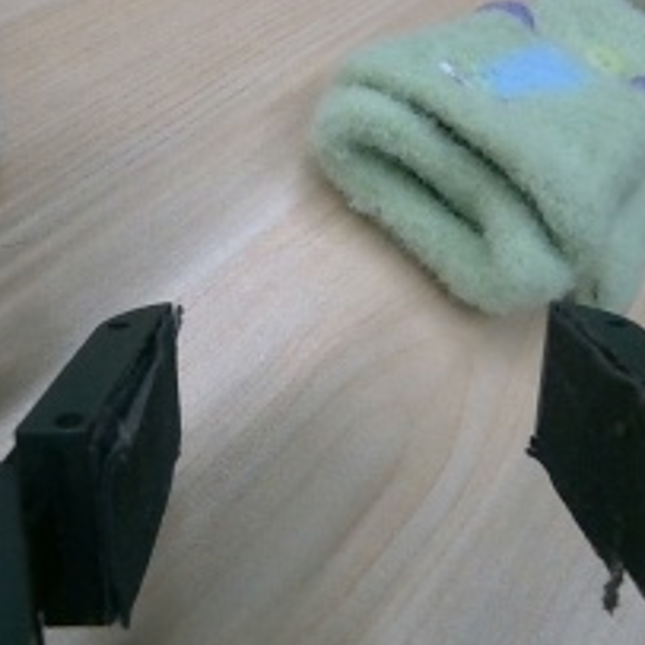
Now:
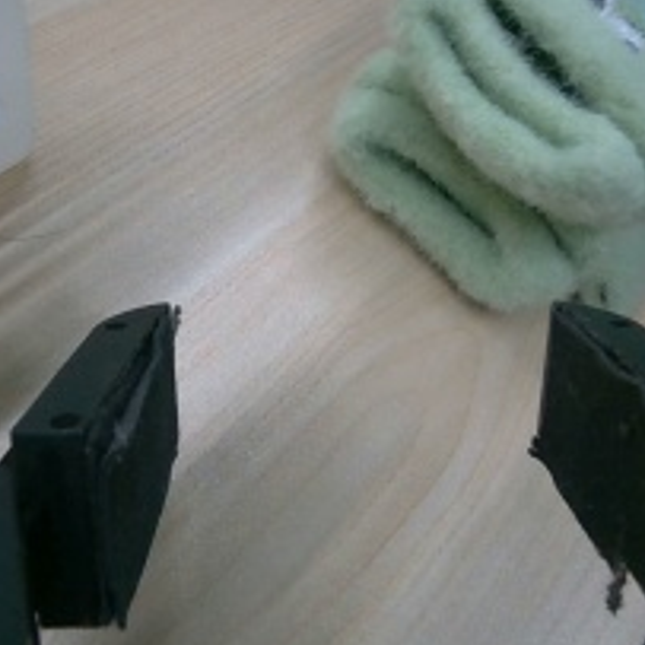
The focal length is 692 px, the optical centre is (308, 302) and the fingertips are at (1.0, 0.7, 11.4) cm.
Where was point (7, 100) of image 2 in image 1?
out of view
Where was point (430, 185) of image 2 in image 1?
[417, 184]
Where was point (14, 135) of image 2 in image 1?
out of view
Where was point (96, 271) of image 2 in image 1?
[67, 282]
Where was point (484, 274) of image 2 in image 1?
[475, 275]
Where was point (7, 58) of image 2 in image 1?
out of view
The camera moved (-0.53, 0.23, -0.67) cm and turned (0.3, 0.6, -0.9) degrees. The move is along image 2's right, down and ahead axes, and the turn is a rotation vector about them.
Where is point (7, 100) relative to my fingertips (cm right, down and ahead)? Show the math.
Match in image 1: out of view, so can't triangulate
Estimated depth ≈ 12.7 cm
Right of the camera = (x - centre x) × depth / focal length = (7 - 308) × 12.7 / 692 = -5.5 cm
Down from the camera = (y - centre y) × depth / focal length = (100 - 302) × 12.7 / 692 = -3.7 cm
From the fingertips = (right, down, depth) - fingertips = (-5.5, -3.7, 12.7) - (1.0, 0.7, 11.4) = (-6.5, -4.4, 1.3) cm
Between the fingers? no
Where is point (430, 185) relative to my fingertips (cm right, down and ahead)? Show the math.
Match in image 1: (417, 184)
Lens distortion: small
Corrected for the turn = (417, 184) rotated by (-0.3, -0.6, 0.9) degrees = (411, 190)
Parallax in x = 411 - 430 = -19 px
Pixels from centre = 411 - 308 = 103 px
Depth = (focal length × move right - pixels from centre × move ahead) / parallax = (692 × (-0.53) - 103 × (-0.67)) / (-19) = (-366.76 - (-69.01)) / (-19) = -297.75 / (-19) = 15.7 cm
Right of the camera = (x - centre x) × depth / focal length = (430 - 308) × 15.7 / 692 = 2.8 cm
Down from the camera = (y - centre y) × depth / focal length = (185 - 302) × 15.7 / 692 = -2.7 cm
From the fingertips = (right, down, depth) - fingertips = (2.8, -2.7, 15.7) - (1.0, 0.7, 11.4) = (1.8, -3.4, 4.3) cm
Between the fingers? no
